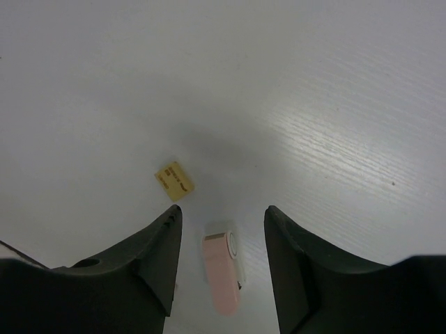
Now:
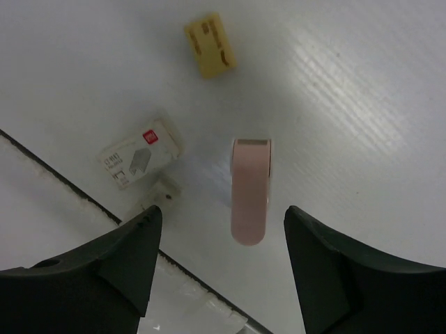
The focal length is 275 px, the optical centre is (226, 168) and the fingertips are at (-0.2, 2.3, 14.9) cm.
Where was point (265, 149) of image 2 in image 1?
[223, 239]
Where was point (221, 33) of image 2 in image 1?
[179, 173]
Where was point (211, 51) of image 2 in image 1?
[174, 184]
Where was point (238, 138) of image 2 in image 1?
[205, 236]
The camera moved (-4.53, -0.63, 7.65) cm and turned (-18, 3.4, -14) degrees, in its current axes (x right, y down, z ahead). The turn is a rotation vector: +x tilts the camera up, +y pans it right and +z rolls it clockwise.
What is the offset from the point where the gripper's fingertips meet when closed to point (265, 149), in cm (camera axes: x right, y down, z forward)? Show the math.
Same point in image 1: (223, 239)
Lens distortion: small
Corrected for the turn = (223, 239) rotated by (18, -3.4, 14) degrees = (201, 147)
Shift in x = 201 - 265 = -64 px
Pixels from centre = 201 - 226 = -25 px
Depth = (focal length * move right - pixels from centre * move ahead) / shift = (275 * (-4.53) - (-25) * 7.65) / (-64) = (-1245.75 - (-191.25)) / (-64) = -1054.5 / (-64) = 16.5 cm
Right of the camera = (x - centre x) * depth / focal length = (265 - 226) * 16.5 / 275 = 2.3 cm
Down from the camera = (y - centre y) * depth / focal length = (149 - 168) * 16.5 / 275 = -1.1 cm
From the fingertips = (right, down, depth) - fingertips = (2.3, -1.1, 16.5) - (-0.2, 2.3, 14.9) = (2.5, -3.4, 1.6) cm
Would the fingertips close on that exact spot? no
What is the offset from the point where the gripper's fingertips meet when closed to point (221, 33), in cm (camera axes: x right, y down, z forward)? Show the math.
Same point in image 1: (179, 173)
Lens distortion: small
Corrected for the turn = (179, 173) rotated by (18, -3.4, 14) degrees = (170, 70)
Shift in x = 170 - 221 = -51 px
Pixels from centre = 170 - 226 = -56 px
Depth = (focal length * move right - pixels from centre * move ahead) / shift = (275 * (-4.53) - (-56) * 7.65) / (-51) = (-1245.75 - (-428.4)) / (-51) = -817.35 / (-51) = 16.0 cm
Right of the camera = (x - centre x) * depth / focal length = (221 - 226) * 16.0 / 275 = -0.3 cm
Down from the camera = (y - centre y) * depth / focal length = (33 - 168) * 16.0 / 275 = -7.9 cm
From the fingertips = (right, down, depth) - fingertips = (-0.3, -7.9, 16.0) - (-0.2, 2.3, 14.9) = (-0.1, -10.2, 1.1) cm
Would the fingertips close on that exact spot? no
